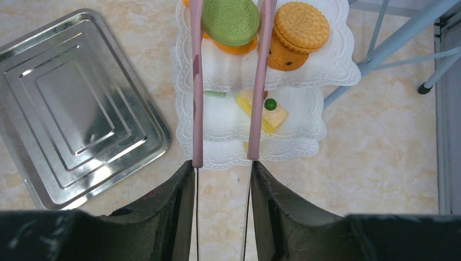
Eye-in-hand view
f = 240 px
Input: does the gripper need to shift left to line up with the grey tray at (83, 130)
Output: yes
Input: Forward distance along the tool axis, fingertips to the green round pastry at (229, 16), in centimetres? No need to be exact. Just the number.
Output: 8
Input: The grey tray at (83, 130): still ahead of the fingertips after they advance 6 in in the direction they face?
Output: yes
